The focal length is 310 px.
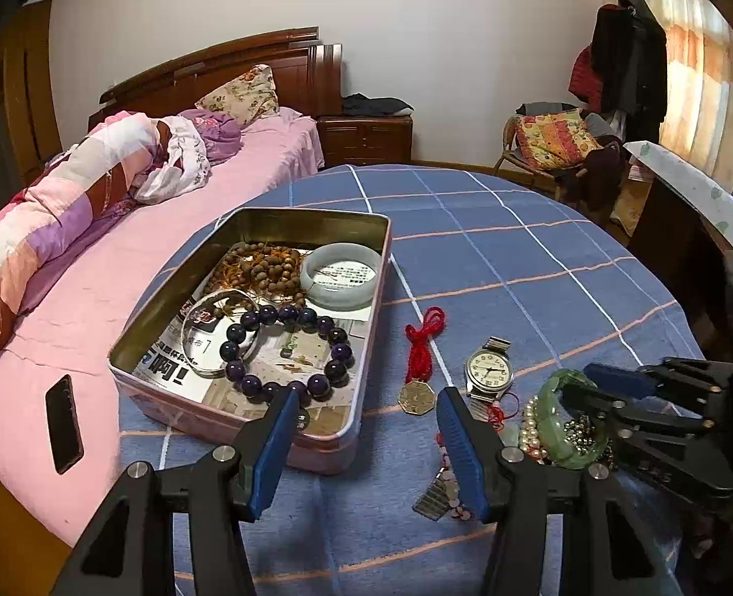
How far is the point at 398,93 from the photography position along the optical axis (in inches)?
68.51

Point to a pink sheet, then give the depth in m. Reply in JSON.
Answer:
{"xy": [135, 248], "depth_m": 0.589}

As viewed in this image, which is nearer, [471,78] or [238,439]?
[238,439]

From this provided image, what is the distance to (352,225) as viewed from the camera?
27.1 cm

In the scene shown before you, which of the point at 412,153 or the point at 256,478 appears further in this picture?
the point at 412,153

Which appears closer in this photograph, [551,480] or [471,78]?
[551,480]

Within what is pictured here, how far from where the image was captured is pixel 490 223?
343 millimetres

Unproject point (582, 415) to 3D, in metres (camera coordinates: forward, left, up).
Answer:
(0.160, -0.145, -0.077)

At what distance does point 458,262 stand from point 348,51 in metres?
2.00

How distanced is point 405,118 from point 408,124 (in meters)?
0.06

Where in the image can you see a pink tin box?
[238, 419]

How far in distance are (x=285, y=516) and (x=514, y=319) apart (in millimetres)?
216

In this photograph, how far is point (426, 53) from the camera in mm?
1526

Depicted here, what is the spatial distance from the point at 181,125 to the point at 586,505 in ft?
4.43

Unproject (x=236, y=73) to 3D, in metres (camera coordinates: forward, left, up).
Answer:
(1.392, 0.782, 1.380)

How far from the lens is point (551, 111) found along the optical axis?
123.2 cm

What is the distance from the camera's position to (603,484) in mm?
51

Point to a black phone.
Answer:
(63, 424)

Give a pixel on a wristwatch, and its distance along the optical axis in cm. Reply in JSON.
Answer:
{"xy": [488, 368], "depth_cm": 19.3}

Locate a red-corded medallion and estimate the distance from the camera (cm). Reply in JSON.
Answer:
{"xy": [416, 397], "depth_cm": 18.3}

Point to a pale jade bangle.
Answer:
(341, 277)

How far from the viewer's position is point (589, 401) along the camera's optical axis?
5.65 inches

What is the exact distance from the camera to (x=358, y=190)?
0.39 m
